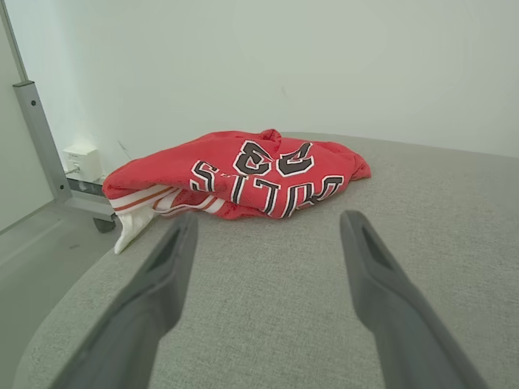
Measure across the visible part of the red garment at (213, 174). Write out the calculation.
Actual size ≈ 27.7 cm
Opposite edges: (108, 176), (369, 172)
Size in the image = sqrt((369 - 108)^2 + (176 - 172)^2) = 261 px
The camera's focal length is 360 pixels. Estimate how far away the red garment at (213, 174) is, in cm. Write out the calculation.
Depth = focal length * actual size / size in the image = 360 * 27.7 / 261 = 38.2 cm
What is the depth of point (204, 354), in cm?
24.1
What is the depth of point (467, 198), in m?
0.37
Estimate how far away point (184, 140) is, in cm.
85.8
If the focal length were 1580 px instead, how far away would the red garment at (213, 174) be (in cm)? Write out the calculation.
Depth = focal length * actual size / size in the image = 1580 * 27.7 / 261 = 167.7 cm
